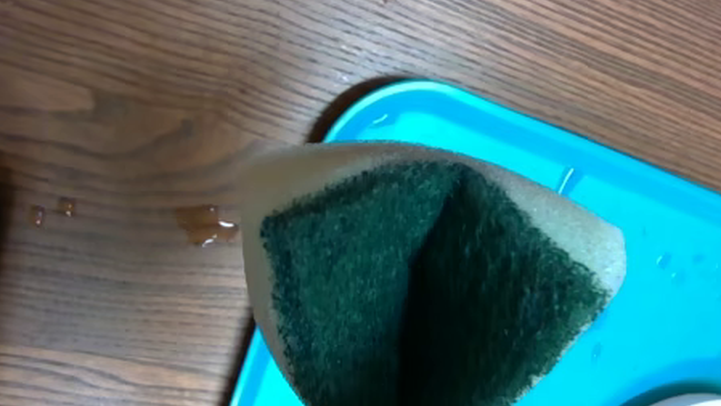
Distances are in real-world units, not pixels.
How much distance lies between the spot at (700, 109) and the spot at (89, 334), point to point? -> Estimated: 0.339 metres.
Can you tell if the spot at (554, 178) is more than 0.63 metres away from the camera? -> No.
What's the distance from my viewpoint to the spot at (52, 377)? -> Close to 0.249 metres.
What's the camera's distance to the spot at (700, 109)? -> I'd estimate 0.283 metres.
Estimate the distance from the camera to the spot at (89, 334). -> Looks like 0.247 metres.
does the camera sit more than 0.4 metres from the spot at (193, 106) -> No.
